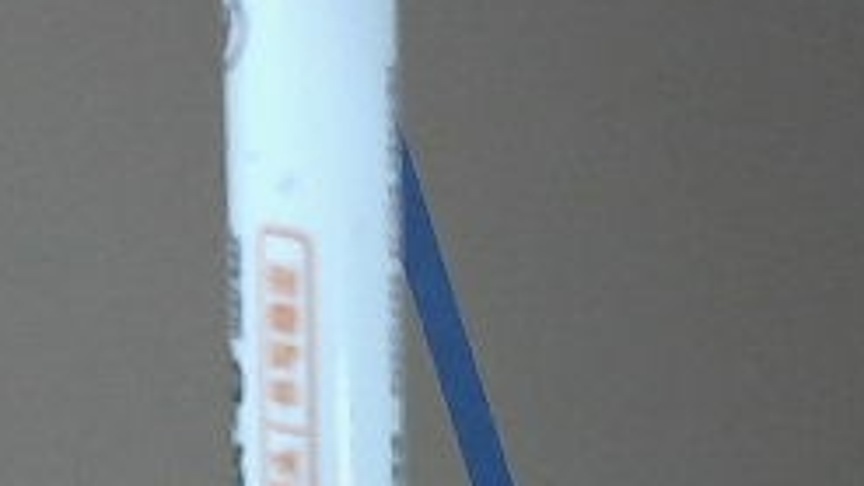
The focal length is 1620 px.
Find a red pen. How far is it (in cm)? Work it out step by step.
Position in the image: (302, 477)
Opposite edges: (240, 437), (401, 434)
Apparent size = sqrt((401 - 240)^2 + (437 - 434)^2) = 161 px
Actual size ≈ 1.3 cm
Distance = focal length * actual size / apparent size = 1620 * 1.3 / 161 = 13.1 cm
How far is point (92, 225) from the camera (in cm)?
42.9
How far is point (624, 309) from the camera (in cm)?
39.6
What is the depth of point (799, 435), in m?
0.388
